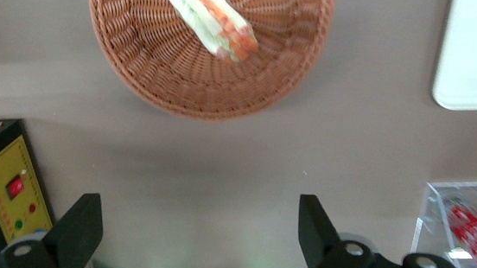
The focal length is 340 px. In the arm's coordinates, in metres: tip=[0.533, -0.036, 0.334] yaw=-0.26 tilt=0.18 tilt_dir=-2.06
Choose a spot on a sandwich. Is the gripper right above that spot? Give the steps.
Sandwich: at (208, 9)
Where the gripper would land: (226, 51)
Error right in the picture: about -0.016 m
Error up in the picture: about 0.066 m
Picture right, in the arm's axes = (cos(yaw), sin(yaw)) = (cos(-0.26), sin(-0.26)) = (0.966, -0.257)
Picture up, in the arm's axes = (-sin(yaw), cos(yaw)) = (0.257, 0.966)
Move = error right * picture right + error up * picture up = -0.016 * (0.966, -0.257) + 0.066 * (0.257, 0.966) = (0.002, 0.068) m
Goal = tip + move = (0.533, -0.036) + (0.002, 0.068) = (0.535, 0.032) m
Distance to move = sqrt(0.002^2 + 0.068^2) = 0.068 m
Lined up (within 0.02 m)? 0.068 >= 0.02, so no
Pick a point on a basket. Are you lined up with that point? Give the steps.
Basket: at (122, 53)
Where the gripper would land: (226, 51)
Error right in the picture: about -0.136 m
Error up in the picture: about 0.008 m
Picture right, in the arm's axes = (cos(yaw), sin(yaw)) = (cos(-0.26), sin(-0.26)) = (0.966, -0.257)
Picture up, in the arm's axes = (-sin(yaw), cos(yaw)) = (0.257, 0.966)
Move = error right * picture right + error up * picture up = -0.136 * (0.966, -0.257) + 0.008 * (0.257, 0.966) = (-0.129, 0.043) m
Goal = tip + move = (0.533, -0.036) + (-0.129, 0.043) = (0.404, 0.007) m
Distance to move = sqrt((-0.129)^2 + 0.043^2) = 0.136 m
Lined up (within 0.02 m)? 0.136 >= 0.02, so no
